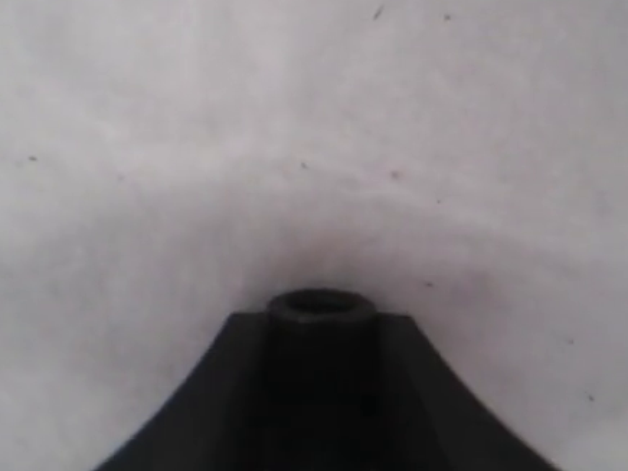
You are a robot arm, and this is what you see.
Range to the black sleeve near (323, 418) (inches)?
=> 4.4 inches
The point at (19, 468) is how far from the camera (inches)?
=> 5.7 inches
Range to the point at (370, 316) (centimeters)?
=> 11.7 centimeters
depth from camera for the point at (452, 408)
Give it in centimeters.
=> 8.8 centimeters
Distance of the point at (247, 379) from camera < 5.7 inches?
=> yes
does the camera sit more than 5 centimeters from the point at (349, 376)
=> yes
